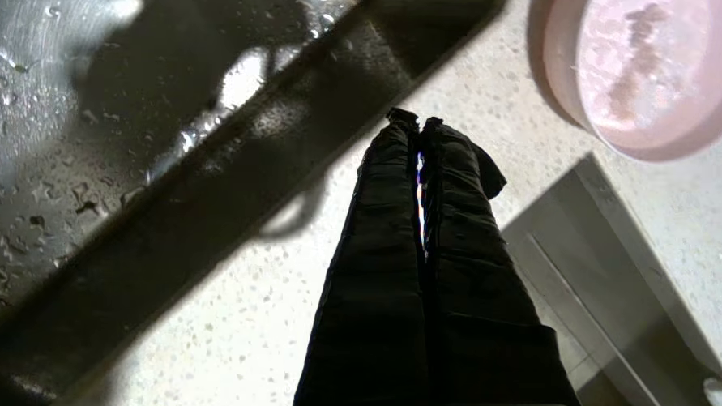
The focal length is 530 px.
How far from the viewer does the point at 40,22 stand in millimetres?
402

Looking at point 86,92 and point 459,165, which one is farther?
point 86,92

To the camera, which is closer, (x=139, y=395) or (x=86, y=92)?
(x=139, y=395)

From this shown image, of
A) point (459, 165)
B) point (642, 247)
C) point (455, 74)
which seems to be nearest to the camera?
point (459, 165)

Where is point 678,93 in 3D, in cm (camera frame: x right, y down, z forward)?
(21.2, -7.3, 34.4)

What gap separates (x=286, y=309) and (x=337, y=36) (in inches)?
10.13

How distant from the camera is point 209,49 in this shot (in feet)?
1.447

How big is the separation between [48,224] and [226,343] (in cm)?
25.4

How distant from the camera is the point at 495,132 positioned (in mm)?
310

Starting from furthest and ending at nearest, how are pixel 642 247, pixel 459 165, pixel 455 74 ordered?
pixel 642 247, pixel 455 74, pixel 459 165

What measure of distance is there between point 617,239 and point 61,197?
45.2cm

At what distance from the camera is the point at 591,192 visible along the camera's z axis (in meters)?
0.360

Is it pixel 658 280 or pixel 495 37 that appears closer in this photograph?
pixel 495 37

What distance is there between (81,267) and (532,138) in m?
0.387

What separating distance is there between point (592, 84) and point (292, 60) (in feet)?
0.832

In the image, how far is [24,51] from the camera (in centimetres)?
40.7

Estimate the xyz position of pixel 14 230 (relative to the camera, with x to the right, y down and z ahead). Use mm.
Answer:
(-296, 23, 455)

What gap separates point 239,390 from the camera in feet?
1.052

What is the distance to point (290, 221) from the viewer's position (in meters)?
0.292

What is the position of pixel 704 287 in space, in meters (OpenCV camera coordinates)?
(0.274, 0.067, 0.418)

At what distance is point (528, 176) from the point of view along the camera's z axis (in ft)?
1.074

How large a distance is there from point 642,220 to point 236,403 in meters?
0.299

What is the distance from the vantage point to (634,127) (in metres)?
0.342
